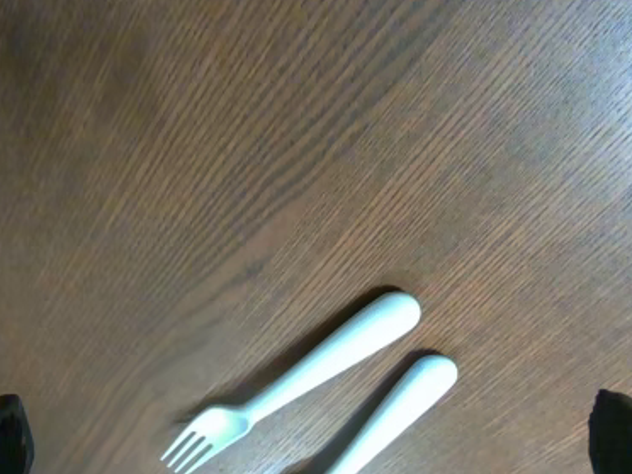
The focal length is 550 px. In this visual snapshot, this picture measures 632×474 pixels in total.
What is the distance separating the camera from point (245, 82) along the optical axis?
0.208m

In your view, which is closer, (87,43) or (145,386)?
(87,43)

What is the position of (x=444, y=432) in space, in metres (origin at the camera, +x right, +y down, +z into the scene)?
(0.066, 0.101, 0.291)

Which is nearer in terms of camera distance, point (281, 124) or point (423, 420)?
point (281, 124)

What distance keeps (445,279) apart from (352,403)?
0.279 feet

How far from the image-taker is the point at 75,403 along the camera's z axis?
0.955ft

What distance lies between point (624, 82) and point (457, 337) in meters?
0.127

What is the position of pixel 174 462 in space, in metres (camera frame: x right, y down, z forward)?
(-0.077, 0.122, 0.297)

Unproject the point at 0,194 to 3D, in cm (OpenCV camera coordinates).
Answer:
(-13.8, -1.9, 23.4)

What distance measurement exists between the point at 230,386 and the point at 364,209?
0.390 ft

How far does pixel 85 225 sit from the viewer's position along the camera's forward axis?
239 millimetres

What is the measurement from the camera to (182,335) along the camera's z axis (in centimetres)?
26.6

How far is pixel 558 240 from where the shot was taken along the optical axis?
235 millimetres

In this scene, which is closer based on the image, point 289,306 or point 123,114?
point 123,114

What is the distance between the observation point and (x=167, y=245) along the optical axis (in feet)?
0.795

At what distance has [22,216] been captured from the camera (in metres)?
0.239

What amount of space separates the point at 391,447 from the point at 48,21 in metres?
0.258

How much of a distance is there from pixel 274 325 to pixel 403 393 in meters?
0.071

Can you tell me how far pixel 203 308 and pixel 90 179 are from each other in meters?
0.077

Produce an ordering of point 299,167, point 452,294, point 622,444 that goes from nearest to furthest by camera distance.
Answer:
point 622,444 → point 299,167 → point 452,294

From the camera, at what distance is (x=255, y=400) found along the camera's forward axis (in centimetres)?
27.5

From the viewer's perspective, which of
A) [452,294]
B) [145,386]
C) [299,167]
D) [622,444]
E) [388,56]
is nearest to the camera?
[622,444]

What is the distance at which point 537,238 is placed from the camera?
23.5 cm
